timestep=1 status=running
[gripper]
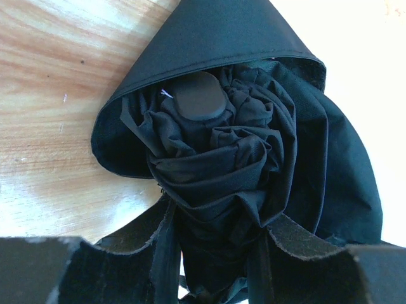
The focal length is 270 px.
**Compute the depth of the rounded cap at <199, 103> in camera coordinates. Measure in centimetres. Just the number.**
8.7

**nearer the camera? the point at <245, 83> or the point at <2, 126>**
point at <2, 126>

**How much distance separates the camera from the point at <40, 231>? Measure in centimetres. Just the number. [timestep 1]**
10.9

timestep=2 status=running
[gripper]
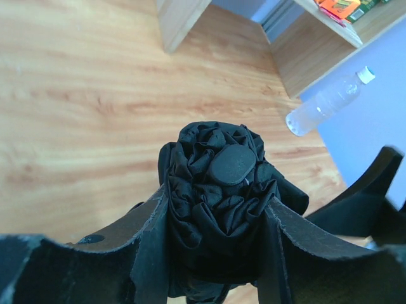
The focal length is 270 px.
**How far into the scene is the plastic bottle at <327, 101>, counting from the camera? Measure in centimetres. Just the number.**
58.5

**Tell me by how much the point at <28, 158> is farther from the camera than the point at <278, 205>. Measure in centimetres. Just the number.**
18.8

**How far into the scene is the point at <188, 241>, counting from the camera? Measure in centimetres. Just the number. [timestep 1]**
10.4

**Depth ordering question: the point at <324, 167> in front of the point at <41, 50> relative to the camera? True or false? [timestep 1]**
False.

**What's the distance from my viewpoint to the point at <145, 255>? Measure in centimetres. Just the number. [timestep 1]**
6.3

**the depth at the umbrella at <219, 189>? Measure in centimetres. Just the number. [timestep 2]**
11.3

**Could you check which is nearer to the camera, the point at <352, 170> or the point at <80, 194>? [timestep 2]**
point at <80, 194>

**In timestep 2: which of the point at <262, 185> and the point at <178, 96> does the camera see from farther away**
point at <178, 96>

